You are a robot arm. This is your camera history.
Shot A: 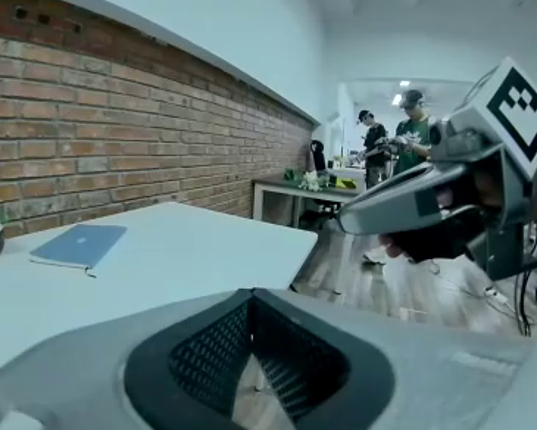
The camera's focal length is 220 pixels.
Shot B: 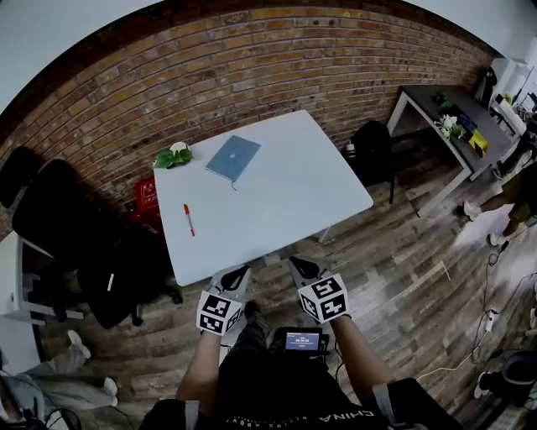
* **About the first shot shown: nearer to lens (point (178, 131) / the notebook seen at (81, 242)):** the notebook seen at (81, 242)
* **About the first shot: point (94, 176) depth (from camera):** 25.4 inches
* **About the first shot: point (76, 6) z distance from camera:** 14.7 inches
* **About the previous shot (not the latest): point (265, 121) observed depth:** 68.7 inches
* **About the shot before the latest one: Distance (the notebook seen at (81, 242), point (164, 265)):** 8.8 inches
